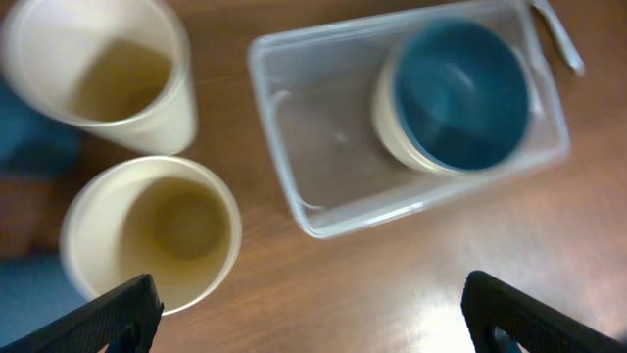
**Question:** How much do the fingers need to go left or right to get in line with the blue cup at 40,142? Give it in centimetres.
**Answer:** Left: 22.8cm

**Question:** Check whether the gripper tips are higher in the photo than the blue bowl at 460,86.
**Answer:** No

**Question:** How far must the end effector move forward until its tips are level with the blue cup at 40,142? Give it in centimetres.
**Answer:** 17.7cm

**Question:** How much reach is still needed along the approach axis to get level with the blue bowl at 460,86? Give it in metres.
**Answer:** 0.341m

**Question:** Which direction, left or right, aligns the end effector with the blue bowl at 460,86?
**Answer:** Right

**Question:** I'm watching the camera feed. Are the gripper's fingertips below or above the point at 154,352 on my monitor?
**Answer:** Above

